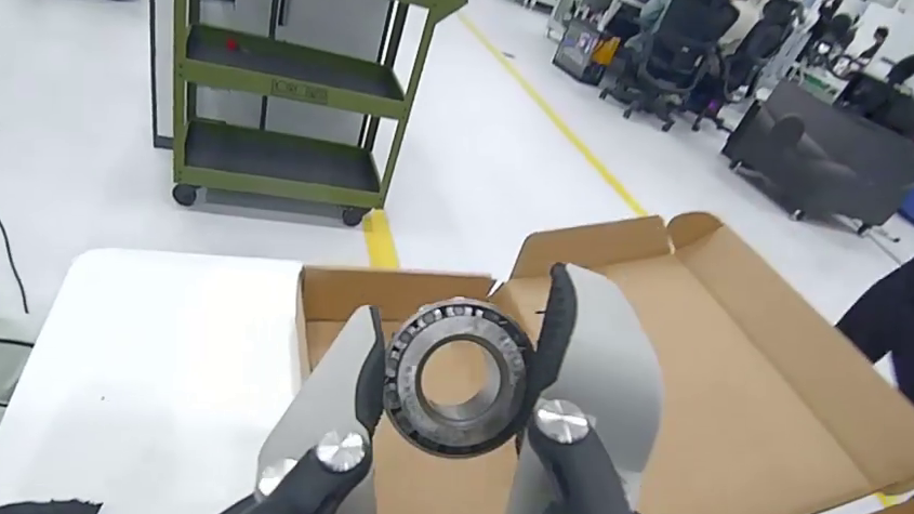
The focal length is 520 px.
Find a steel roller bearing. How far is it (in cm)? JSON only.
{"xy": [467, 427], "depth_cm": 11.8}
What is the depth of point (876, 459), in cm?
38.7
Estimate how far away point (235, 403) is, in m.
0.448
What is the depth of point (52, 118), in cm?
172.2
